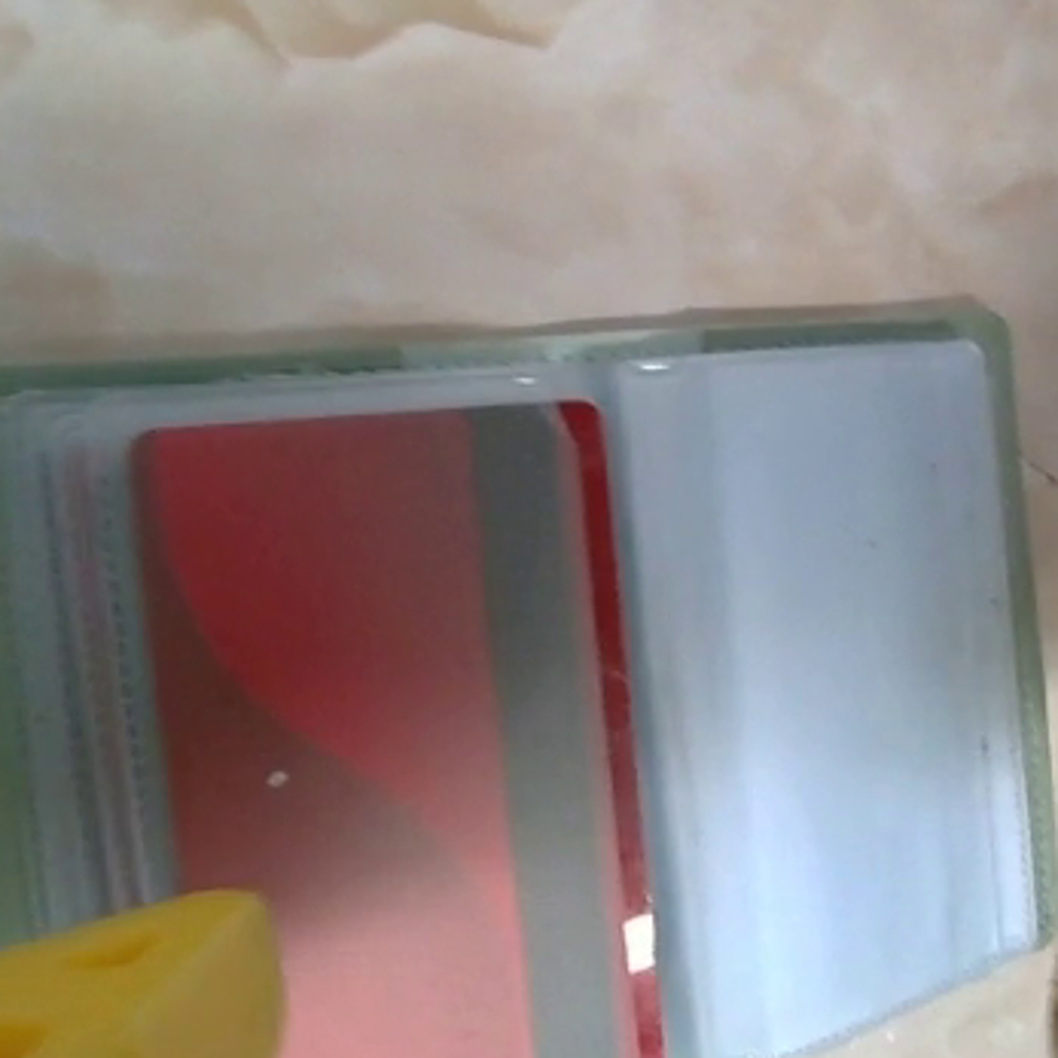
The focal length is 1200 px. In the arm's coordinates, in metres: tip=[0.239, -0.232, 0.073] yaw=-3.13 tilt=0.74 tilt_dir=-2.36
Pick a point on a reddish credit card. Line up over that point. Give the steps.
Reddish credit card: pixel (385, 620)
Where the gripper would land: (420, 834)
Error right in the picture ≈ -0.005 m
Error up in the picture ≈ 0.024 m
Picture right, in the arm's axes = (cos(yaw), sin(yaw)) = (cos(-3.13), sin(-3.13)) = (-1.000, -0.012)
Picture up, in the arm's axes = (-sin(yaw), cos(yaw)) = (0.012, -1.000)
Move = error right · picture right + error up · picture up = -0.005 · (-1.000, -0.012) + 0.024 · (0.012, -1.000) = (0.005, -0.024) m
New position = tip + move = (0.239, -0.232) + (0.005, -0.024) = (0.244, -0.256) m
Length of the move = √(0.005² + (-0.024)²) = 0.025 m
Already lined up (within 0.02 m)? 0.025 ≥ 0.02, so no
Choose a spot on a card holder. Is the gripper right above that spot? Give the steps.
Card holder: pixel (791, 650)
Where the gripper would land: (420, 834)
Error right in the picture ≈ 0.053 m
Error up in the picture ≈ 0.018 m
Picture right, in the arm's axes = (cos(yaw), sin(yaw)) = (cos(-3.13), sin(-3.13)) = (-1.000, -0.012)
Picture up, in the arm's axes = (-sin(yaw), cos(yaw)) = (0.012, -1.000)
Move = error right · picture right + error up · picture up = 0.053 · (-1.000, -0.012) + 0.018 · (0.012, -1.000) = (-0.053, -0.019) m
New position = tip + move = (0.239, -0.232) + (-0.053, -0.019) = (0.186, -0.251) m
Length of the move = √((-0.053)² + (-0.019)²) = 0.056 m
Lined up (within 0.02 m)? 0.056 ≥ 0.02, so no
